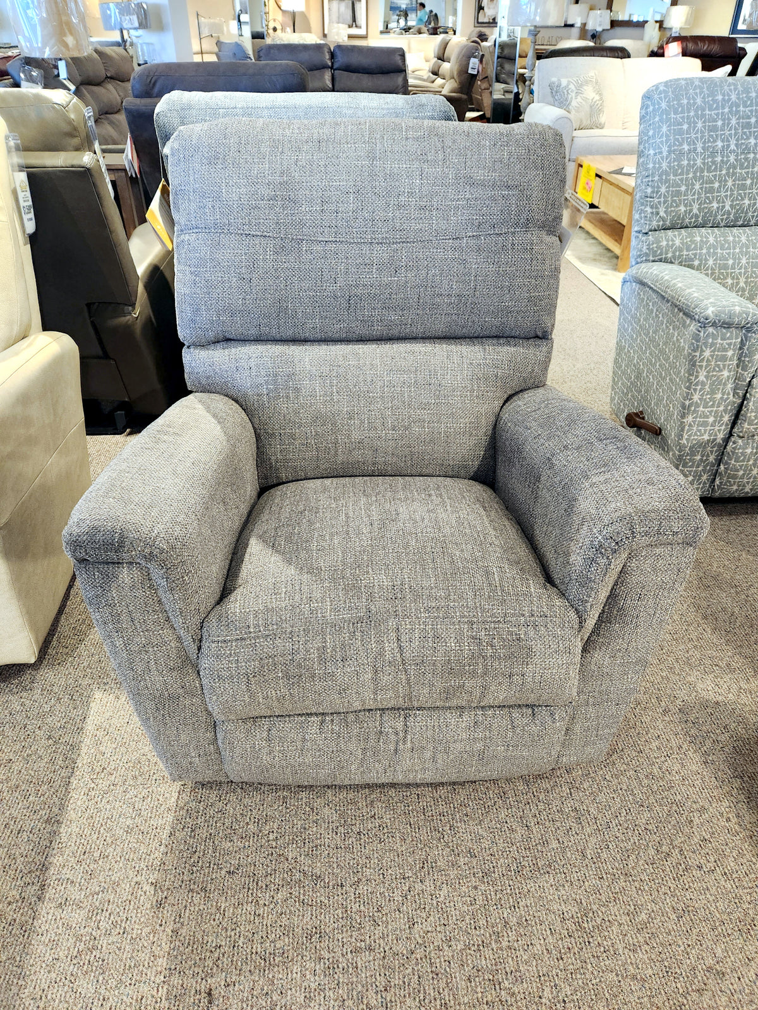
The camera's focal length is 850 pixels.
the spot at (614, 579) z distance from camera: 4.1 ft
d(the recliner base skirt at (395, 745), the recliner seat cushion at (385, 605)): 0.8 ft
the recliner base skirt at (395, 745) range from camera: 4.4 ft
depth reading for the price tag at (96, 144): 7.5 ft
the price tag at (96, 144) → the spot at (447, 401) length: 4.5 ft
distance from camera to the yellow hang tag at (162, 215): 5.7 ft
